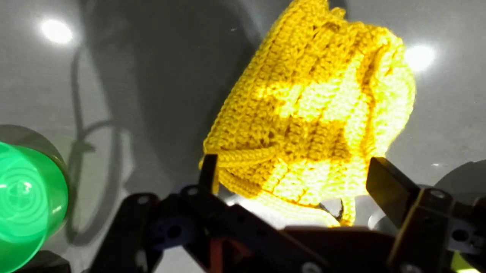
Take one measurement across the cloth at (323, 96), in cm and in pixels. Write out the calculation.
Real size ~ 17.3 cm
Edge pixels: (265, 206), (363, 23)
Size in the image = sqrt((363 - 265)**2 + (206 - 23)**2) = 208 px
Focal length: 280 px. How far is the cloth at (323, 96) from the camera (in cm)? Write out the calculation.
Distance = focal length * real size / size in the image = 280 * 17.3 / 208 = 23.3 cm
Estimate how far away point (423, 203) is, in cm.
10.9
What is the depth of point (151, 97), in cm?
27.9
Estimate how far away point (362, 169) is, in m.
0.227
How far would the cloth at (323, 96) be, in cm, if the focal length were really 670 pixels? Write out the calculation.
Distance = focal length * real size / size in the image = 670 * 17.3 / 208 = 55.7 cm
